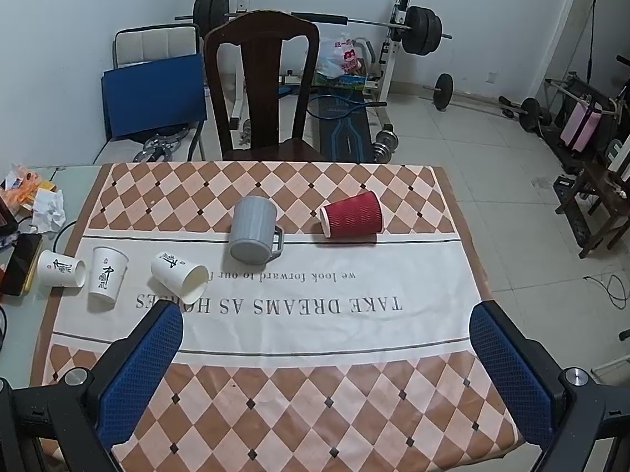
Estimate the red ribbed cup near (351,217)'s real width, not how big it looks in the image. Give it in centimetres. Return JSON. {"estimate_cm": 7.4}
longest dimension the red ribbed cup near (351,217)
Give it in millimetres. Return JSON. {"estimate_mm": 114}
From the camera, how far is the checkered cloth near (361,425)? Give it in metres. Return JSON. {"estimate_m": 0.439}
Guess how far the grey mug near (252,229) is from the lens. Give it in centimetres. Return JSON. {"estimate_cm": 57.4}
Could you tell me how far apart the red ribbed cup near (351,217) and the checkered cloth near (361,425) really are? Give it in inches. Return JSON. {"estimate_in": 14.5}
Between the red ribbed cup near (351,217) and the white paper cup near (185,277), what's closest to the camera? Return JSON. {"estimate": "white paper cup"}
